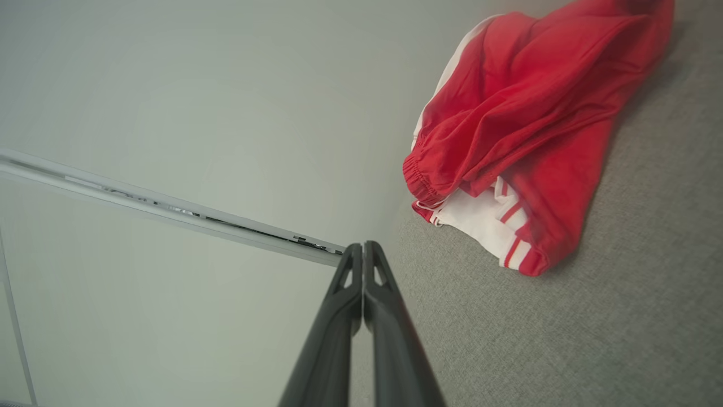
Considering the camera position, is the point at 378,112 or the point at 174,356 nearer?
the point at 378,112

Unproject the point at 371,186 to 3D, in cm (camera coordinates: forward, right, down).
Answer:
(71.4, 2.6, -10.0)

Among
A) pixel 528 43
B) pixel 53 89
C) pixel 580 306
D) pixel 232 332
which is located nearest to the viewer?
pixel 580 306

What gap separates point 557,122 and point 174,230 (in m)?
0.813

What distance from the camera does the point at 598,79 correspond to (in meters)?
0.171

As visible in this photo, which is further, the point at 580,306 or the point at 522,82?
the point at 522,82

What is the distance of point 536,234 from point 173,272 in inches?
33.87

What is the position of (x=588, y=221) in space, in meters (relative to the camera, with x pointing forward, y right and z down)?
(0.179, 0.149, -0.002)

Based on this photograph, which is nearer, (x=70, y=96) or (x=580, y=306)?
(x=580, y=306)

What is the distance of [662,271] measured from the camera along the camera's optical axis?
5.35 inches

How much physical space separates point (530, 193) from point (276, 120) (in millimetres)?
574

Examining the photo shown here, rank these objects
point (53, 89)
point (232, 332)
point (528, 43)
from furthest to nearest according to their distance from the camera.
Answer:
point (232, 332) > point (53, 89) > point (528, 43)

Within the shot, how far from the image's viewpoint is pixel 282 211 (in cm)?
72.1

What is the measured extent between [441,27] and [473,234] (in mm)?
539

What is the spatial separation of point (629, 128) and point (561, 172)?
46 mm

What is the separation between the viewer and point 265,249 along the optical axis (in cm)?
75.5

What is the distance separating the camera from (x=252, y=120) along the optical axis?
2.051ft

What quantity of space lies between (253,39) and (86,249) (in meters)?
0.680

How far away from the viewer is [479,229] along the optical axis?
245mm

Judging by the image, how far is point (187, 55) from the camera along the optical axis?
557 mm

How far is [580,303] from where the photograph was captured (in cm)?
16.6

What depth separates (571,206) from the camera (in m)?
0.184

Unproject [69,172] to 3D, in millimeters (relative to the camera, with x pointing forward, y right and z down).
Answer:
(623, -680, -124)
